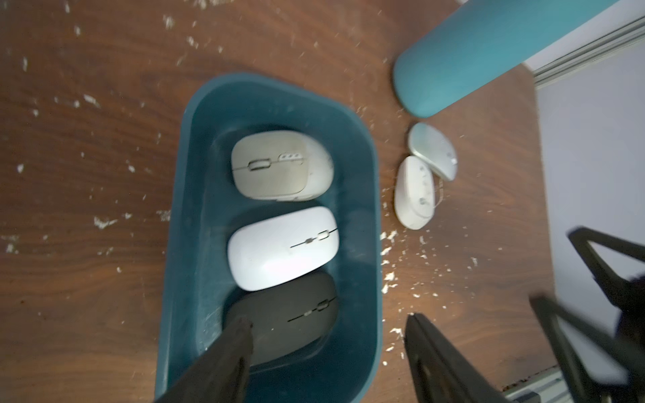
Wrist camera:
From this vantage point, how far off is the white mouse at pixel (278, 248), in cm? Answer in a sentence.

Seen from the camera, the white mouse at pixel (278, 248) lies at a depth of 19.6 cm.

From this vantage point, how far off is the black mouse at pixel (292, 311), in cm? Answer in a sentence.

Seen from the camera, the black mouse at pixel (292, 311) lies at a depth of 20.0 cm.

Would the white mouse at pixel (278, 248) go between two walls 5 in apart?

Yep.

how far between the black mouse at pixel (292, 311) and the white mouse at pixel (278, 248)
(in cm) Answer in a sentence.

The vector from the black mouse at pixel (292, 311) to the white mouse at pixel (278, 248) has a length of 5.4 cm.

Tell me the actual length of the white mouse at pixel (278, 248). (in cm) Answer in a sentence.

The true length of the white mouse at pixel (278, 248), not its pixel size, is 10.7 cm.

